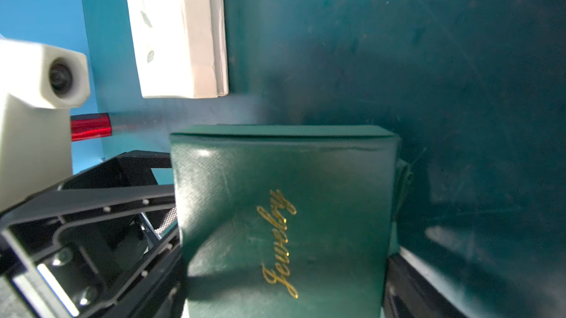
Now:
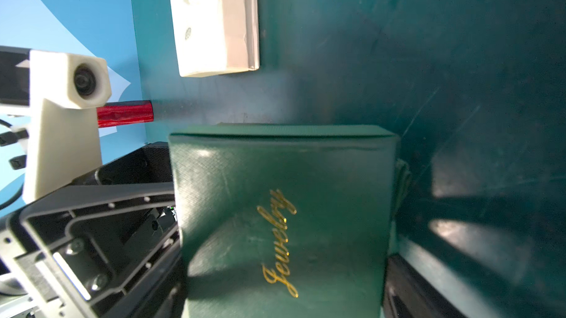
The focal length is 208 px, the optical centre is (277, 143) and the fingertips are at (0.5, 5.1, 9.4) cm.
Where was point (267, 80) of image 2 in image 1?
[236, 105]
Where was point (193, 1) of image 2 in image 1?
[155, 24]
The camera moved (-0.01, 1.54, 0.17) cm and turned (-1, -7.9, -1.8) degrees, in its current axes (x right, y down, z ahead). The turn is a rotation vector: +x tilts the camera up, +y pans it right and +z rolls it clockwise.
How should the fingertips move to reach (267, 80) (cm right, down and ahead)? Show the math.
Same point in image 1: (236, 105)
Lens distortion: small, but non-square pixels can throw off triangulation
Depth by eye ~ 16.4 cm
Right of the camera ~ -0.8 cm
Down from the camera ~ -4.6 cm
Offset = (right, down, depth) - fingertips = (-0.8, -4.6, 16.4) - (0.5, 5.1, 9.4) = (-1.3, -9.7, 7.0) cm
Would closing now pinch that exact spot? no
